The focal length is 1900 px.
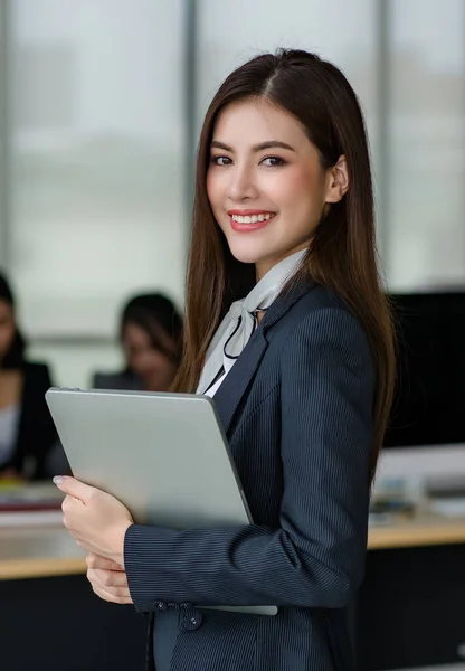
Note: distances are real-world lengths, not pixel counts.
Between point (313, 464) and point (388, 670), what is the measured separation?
2.87 meters

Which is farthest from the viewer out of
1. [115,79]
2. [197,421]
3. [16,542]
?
[115,79]

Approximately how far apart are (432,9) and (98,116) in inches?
84.1

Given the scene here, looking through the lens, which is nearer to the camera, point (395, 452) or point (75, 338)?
point (395, 452)

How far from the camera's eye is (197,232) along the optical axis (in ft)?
10.1

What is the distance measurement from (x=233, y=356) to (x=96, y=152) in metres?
7.81

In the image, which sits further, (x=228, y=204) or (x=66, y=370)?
(x=66, y=370)

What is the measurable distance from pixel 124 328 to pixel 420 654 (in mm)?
2497

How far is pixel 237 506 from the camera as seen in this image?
8.40 feet

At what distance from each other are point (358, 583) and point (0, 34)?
26.9ft

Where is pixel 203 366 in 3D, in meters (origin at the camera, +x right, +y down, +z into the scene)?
(-0.05, 0.05, 3.16)

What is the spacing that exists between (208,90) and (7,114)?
1.14m

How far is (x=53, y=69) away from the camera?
34.2 ft

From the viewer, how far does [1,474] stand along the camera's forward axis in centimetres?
699

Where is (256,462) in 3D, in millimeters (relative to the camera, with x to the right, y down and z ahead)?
(33, 172, 2581)

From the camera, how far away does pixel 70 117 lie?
34.5 feet

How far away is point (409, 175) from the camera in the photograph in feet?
36.6

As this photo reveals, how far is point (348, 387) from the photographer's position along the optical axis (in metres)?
2.48

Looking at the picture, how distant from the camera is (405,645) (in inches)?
206

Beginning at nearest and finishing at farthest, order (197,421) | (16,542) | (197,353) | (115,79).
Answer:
(197,421)
(197,353)
(16,542)
(115,79)

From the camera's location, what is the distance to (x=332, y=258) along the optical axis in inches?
108

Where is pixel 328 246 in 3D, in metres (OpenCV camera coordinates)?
(0.14, -0.13, 2.78)

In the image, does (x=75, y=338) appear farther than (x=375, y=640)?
Yes
